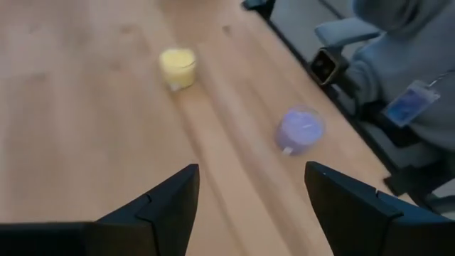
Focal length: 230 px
How far from the tips of my gripper is the purple candle cup at pixel (x=300, y=128)? Roughly is fine. 19cm.
How far left or right of the fingertips is the yellow candle cup at pixel (x=178, y=67)? Roughly is fine. 8cm left.
What's the depth to the yellow candle cup at pixel (x=178, y=67)? Roughly is fine. 30cm.
In the wrist camera image, does the gripper need to move up or down to point straight at the yellow candle cup at pixel (x=178, y=67)? Up.
